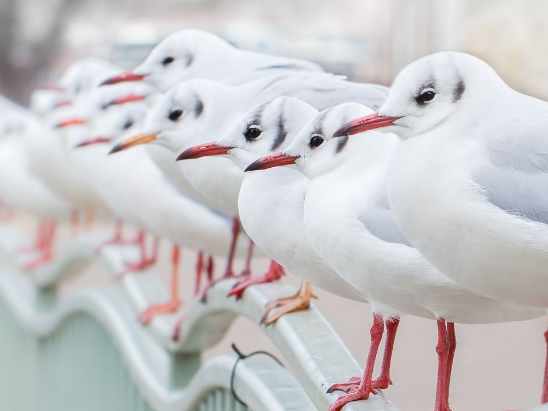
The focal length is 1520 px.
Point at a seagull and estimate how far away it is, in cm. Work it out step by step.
Position in the image: (218, 114)
Edges: (115, 149), (380, 85)
Apparent size = sqrt((380 - 115)^2 + (149 - 85)^2) = 273 px
Real size: about 25.0 cm
Distance from the camera = focal length * real size / apparent size = 1520 * 25.0 / 273 = 139.2 cm
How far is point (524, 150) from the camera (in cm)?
104.6
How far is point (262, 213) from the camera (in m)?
1.23
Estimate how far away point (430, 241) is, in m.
1.05
